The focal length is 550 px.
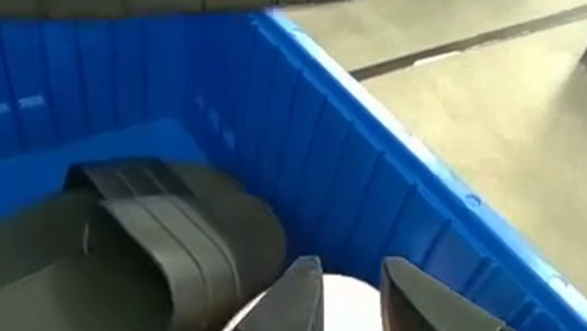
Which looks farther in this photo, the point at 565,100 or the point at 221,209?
the point at 565,100

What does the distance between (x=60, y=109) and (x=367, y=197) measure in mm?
330

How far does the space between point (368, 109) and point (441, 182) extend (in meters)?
0.070

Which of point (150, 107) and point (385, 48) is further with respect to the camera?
point (385, 48)

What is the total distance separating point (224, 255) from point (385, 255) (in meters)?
0.104

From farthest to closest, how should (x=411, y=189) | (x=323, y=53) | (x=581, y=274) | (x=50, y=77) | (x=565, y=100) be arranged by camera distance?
(x=565, y=100) → (x=581, y=274) → (x=50, y=77) → (x=323, y=53) → (x=411, y=189)

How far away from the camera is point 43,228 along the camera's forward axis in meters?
0.419

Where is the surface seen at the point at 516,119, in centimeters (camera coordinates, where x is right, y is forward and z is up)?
(98.2, 240.9, 20.2)

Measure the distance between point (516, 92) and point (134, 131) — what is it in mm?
2342

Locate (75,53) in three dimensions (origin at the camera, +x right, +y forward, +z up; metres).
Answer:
(-0.197, 0.510, 0.101)

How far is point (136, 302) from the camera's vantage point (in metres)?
0.335

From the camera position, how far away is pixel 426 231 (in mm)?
319

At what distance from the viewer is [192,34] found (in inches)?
21.06

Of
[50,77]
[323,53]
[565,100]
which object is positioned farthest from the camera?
[565,100]

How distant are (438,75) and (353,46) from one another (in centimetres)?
41.8

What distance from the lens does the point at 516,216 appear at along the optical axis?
1.950 meters

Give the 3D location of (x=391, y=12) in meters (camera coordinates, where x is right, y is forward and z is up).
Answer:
(0.515, 2.924, 0.803)

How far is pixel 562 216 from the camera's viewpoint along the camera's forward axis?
198.0 cm

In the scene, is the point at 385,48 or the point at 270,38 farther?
the point at 385,48

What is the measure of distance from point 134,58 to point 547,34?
119.61 inches

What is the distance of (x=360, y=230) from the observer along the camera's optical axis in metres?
0.374

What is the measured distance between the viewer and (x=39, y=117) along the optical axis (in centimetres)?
52.6

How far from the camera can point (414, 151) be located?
0.320 meters
